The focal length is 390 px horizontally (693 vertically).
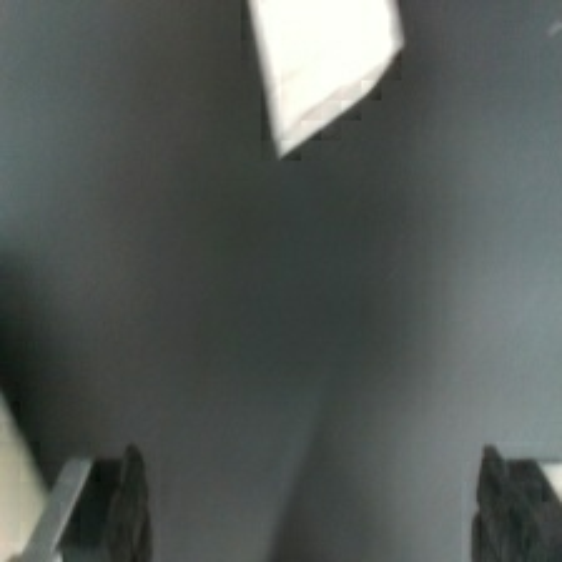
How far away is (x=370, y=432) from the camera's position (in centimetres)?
13.8

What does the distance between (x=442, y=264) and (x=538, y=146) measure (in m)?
0.04

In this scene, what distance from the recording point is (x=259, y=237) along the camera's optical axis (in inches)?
5.40

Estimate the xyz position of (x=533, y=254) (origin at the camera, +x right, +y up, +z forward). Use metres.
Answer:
(0.084, 0.004, 0.135)

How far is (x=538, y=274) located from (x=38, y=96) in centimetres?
17.4

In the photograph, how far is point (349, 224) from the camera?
13.6 centimetres

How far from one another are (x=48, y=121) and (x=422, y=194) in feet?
0.42

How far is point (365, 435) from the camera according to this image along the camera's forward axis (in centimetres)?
13.8

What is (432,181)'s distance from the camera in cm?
13.5

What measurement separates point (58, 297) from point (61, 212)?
17 mm

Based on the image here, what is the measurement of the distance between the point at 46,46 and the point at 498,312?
0.535 ft

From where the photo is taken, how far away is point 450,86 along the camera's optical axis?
13.4cm

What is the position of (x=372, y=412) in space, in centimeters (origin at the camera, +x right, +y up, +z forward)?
(3.1, -2.7, 13.8)

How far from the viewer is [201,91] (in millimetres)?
136

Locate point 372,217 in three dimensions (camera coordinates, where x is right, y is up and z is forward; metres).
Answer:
(0.030, 0.012, 0.136)

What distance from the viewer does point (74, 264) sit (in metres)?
0.14

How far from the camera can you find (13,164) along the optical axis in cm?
13.7
